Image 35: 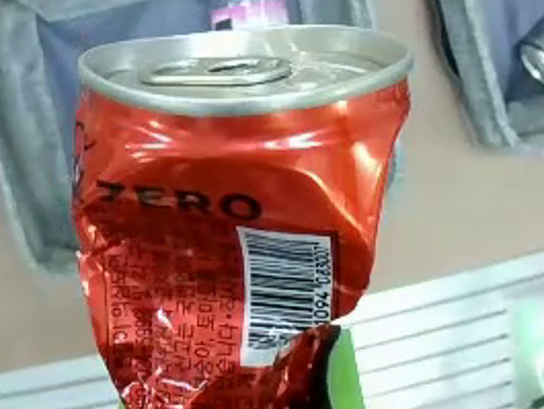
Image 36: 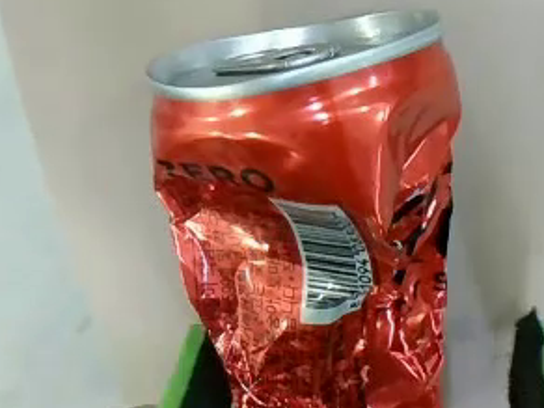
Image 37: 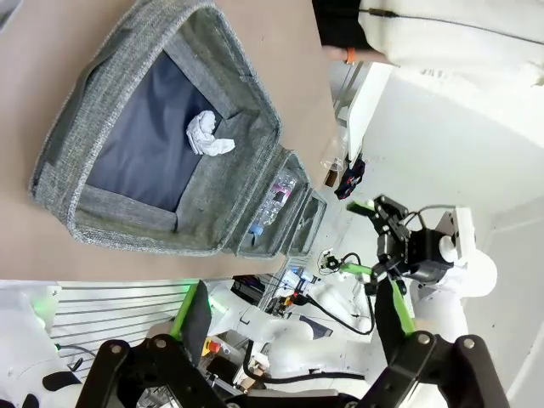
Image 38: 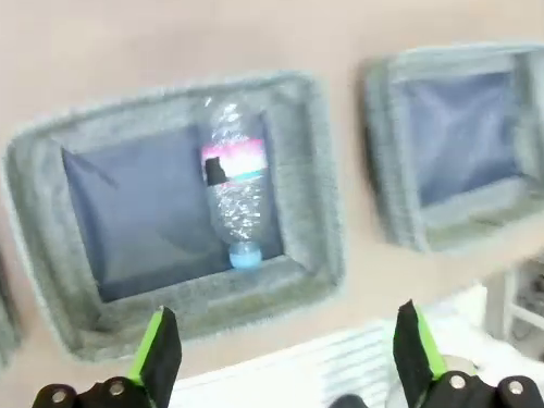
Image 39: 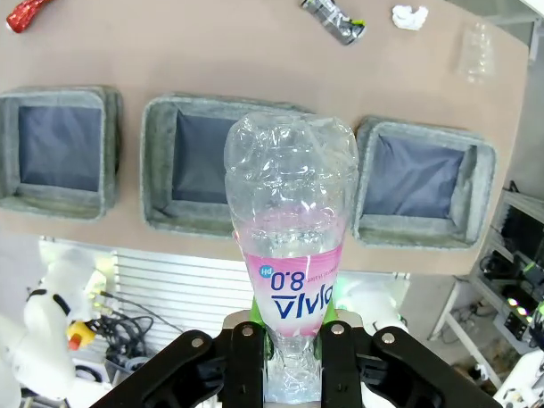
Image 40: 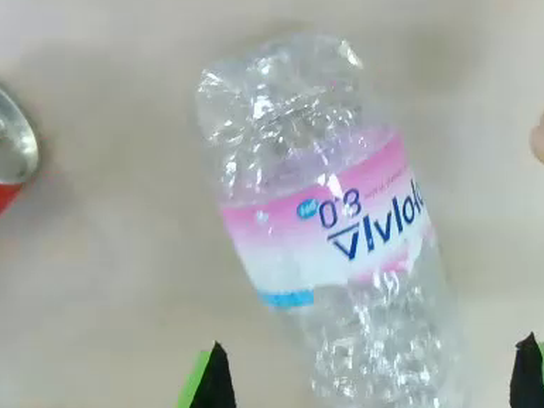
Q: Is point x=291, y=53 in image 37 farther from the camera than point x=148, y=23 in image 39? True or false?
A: true
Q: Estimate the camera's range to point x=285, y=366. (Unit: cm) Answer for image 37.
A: 91.3
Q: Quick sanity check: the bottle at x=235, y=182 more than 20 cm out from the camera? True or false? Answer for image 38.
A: true
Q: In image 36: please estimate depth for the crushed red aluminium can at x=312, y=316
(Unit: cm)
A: 11.5
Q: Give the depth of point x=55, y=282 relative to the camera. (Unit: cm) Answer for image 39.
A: 63.0
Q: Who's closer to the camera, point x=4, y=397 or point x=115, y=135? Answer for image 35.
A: point x=115, y=135
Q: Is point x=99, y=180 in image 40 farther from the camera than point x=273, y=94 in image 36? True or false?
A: true
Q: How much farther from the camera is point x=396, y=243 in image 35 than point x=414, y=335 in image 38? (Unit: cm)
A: 50.6
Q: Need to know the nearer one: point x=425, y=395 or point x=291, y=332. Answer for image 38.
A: point x=425, y=395
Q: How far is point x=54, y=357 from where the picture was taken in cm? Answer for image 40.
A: 21.1
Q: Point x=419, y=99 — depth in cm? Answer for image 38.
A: 44.0
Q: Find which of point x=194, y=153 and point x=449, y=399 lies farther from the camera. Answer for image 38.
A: point x=194, y=153
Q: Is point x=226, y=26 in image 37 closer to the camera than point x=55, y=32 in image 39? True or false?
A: true
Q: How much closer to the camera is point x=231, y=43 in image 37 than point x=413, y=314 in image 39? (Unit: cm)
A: 163.5
